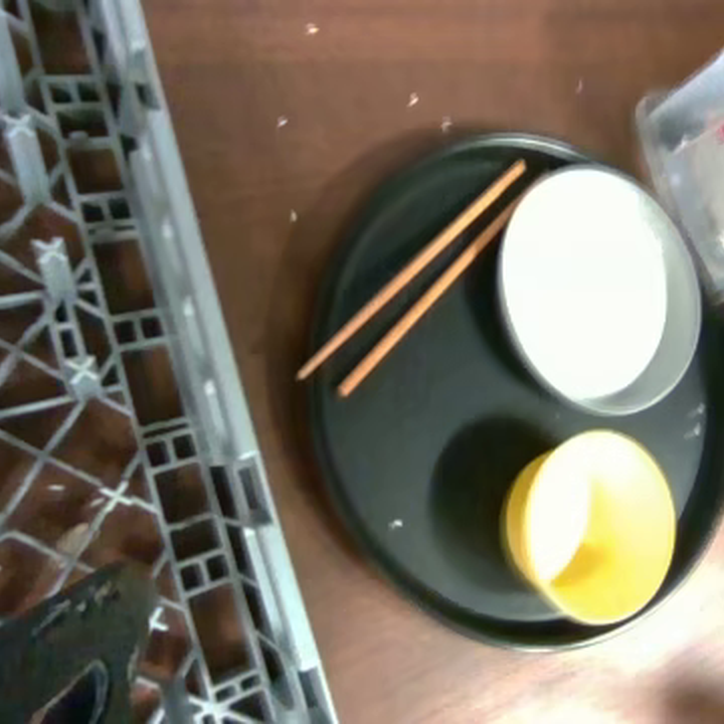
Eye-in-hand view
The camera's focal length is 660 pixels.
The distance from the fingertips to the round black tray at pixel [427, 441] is thirty-three centimetres.
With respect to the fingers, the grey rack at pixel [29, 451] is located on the left.
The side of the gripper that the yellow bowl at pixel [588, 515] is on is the right.
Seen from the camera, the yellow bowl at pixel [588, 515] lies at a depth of forty-seven centimetres.
